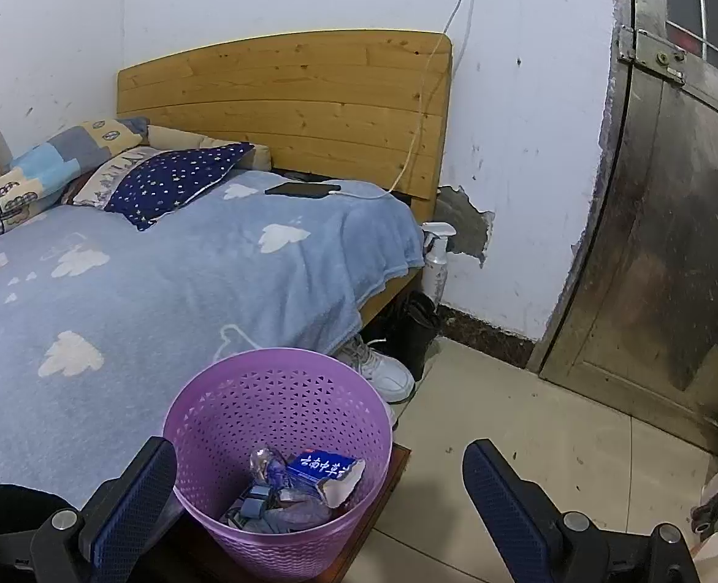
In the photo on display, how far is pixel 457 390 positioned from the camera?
0.858 m

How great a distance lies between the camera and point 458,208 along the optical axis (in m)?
0.874

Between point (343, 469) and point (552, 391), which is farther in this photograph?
point (552, 391)

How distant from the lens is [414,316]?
0.819 metres

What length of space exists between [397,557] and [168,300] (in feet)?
1.760

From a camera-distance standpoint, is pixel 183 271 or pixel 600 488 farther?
pixel 600 488

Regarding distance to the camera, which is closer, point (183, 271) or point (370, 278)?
point (183, 271)

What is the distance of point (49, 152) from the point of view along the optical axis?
77.5cm

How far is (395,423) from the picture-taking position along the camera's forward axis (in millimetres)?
750

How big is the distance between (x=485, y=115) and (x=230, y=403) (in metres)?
0.758

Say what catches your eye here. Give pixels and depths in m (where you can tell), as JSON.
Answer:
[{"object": "metal door", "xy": [695, 217]}, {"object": "blue carton", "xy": [324, 466], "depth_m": 0.405}, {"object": "spray bottle", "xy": [436, 254], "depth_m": 0.871}, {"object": "purple perforated basket", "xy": [278, 463], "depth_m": 0.440}]

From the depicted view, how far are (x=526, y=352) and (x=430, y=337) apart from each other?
0.315 metres

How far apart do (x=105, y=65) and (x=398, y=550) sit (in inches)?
73.34

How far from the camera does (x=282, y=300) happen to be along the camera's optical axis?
1.684 feet

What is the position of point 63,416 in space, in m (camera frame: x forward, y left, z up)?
(0.284, 0.304, -0.123)

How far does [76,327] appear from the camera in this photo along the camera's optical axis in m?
0.397

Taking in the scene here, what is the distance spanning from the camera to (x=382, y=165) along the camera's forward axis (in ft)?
2.765

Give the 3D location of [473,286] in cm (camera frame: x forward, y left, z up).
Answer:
(94.3, -29.5, 1.7)
